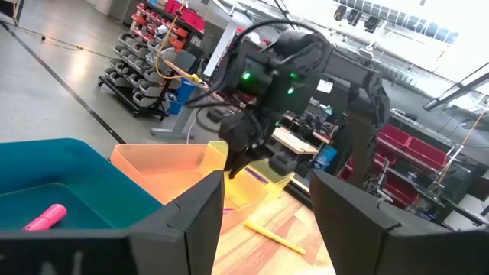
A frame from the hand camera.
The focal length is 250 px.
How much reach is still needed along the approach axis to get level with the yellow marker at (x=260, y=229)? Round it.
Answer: Roughly 30 cm ahead of the tips.
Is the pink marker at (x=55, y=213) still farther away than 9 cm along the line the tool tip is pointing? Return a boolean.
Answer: true
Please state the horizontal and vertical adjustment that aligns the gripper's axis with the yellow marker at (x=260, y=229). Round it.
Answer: Move 2 cm right and 28 cm down.
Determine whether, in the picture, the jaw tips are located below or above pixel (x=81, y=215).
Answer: The jaw tips appear above pixel (x=81, y=215) in the picture.
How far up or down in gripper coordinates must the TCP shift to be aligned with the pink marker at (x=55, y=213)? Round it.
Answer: Go 11 cm down.
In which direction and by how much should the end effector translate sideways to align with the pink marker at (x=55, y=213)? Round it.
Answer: For the pink marker at (x=55, y=213): 22 cm left.
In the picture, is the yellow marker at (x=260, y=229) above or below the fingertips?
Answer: The yellow marker at (x=260, y=229) appears below the fingertips in the picture.
